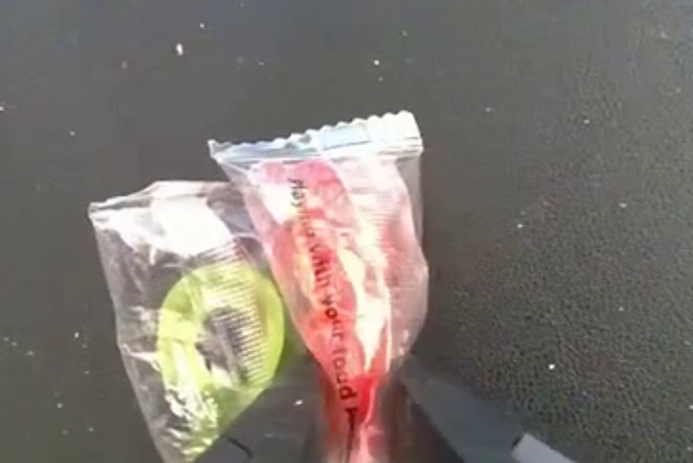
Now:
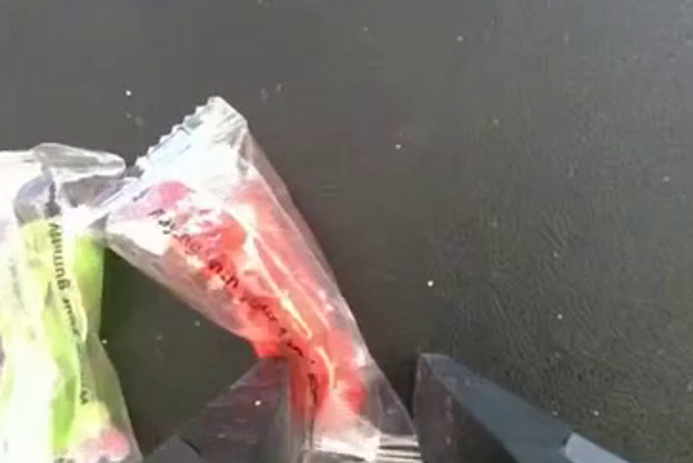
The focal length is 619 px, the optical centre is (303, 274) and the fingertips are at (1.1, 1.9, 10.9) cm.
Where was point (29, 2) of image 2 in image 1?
[146, 70]
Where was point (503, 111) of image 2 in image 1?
[631, 195]
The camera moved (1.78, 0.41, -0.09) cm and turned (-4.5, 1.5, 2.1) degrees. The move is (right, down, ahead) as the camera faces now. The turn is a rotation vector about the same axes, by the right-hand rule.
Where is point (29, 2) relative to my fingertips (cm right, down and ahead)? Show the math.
In image 1: (146, 70)
Lens distortion: small
Without the rotation = (146, 70) rotated by (4.5, -1.5, -2.1) degrees = (115, 19)
Parallax in x = 115 - 29 = 86 px
Pixels from centre = 115 - 303 = -188 px
Depth = (focal length · move right - pixels from centre · move ahead) / parallax = (619 · 1.78 - (-188) · (-0.09)) / 86 = (1101.82 - 16.92) / 86 = 1084.9 / 86 = 12.6 cm
Right of the camera = (x - centre x) · depth / focal length = (29 - 303) · 12.6 / 619 = -5.6 cm
Down from the camera = (y - centre y) · depth / focal length = (2 - 274) · 12.6 / 619 = -5.5 cm
Offset = (right, down, depth) - fingertips = (-5.6, -5.5, 12.6) - (1.1, 1.9, 10.9) = (-6.7, -7.4, 1.7) cm
Would closing now pinch that exact spot? no
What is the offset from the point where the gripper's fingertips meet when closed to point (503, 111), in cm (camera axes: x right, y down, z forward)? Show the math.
In image 1: (631, 195)
Lens distortion: small
Without the rotation = (631, 195) rotated by (4.5, -1.5, -2.1) degrees = (611, 135)
Parallax in x = 611 - 503 = 108 px
Pixels from centre = 611 - 303 = 308 px
Depth = (focal length · move right - pixels from centre · move ahead) / parallax = (619 · 1.78 - 308 · (-0.09)) / 108 = (1101.82 - (-27.72)) / 108 = 1129.54 / 108 = 10.5 cm
Right of the camera = (x - centre x) · depth / focal length = (503 - 303) · 10.5 / 619 = 3.4 cm
Down from the camera = (y - centre y) · depth / focal length = (111 - 274) · 10.5 / 619 = -2.8 cm
Offset = (right, down, depth) - fingertips = (3.4, -2.8, 10.5) - (1.1, 1.9, 10.9) = (2.3, -4.7, -0.4) cm
Would closing now pinch that exact spot? no
